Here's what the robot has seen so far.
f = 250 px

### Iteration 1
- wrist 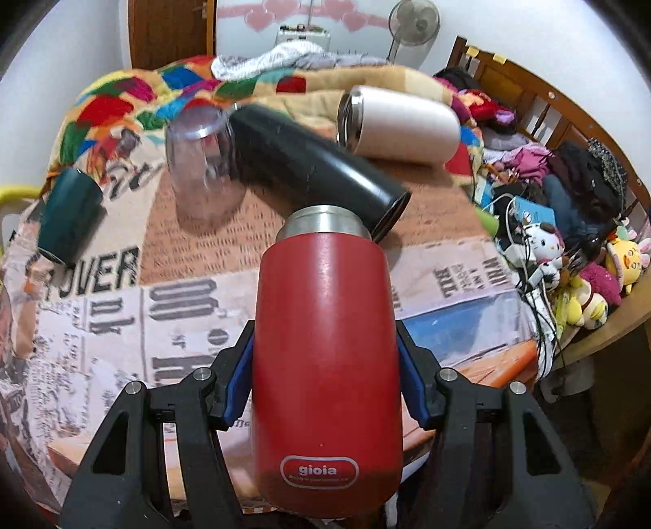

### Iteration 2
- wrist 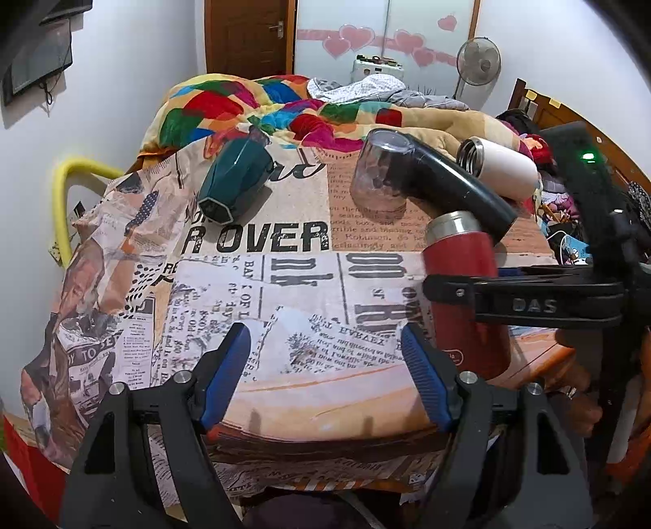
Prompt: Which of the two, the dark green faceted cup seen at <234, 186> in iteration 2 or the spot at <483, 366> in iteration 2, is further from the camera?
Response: The more distant is the dark green faceted cup seen at <234, 186> in iteration 2.

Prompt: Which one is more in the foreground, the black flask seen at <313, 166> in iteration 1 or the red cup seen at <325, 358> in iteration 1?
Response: The red cup, I think.

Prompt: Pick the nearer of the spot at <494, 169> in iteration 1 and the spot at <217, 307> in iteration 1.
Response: It's the spot at <217, 307> in iteration 1.

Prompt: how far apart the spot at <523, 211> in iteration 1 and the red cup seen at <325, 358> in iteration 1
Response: I get 784 mm.

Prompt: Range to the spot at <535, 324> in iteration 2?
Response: That's 77 mm.

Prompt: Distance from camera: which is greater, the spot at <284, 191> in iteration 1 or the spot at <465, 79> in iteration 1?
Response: The spot at <465, 79> in iteration 1 is further away.

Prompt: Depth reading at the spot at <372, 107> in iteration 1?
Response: That's 211 mm.

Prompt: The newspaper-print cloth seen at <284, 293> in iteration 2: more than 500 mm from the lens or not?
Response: No.

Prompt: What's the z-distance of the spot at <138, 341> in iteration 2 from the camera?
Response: It's about 217 mm away.

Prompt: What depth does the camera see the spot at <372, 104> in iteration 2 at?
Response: It's about 695 mm away.

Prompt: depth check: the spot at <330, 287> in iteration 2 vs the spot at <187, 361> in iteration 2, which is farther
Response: It would be the spot at <330, 287> in iteration 2.

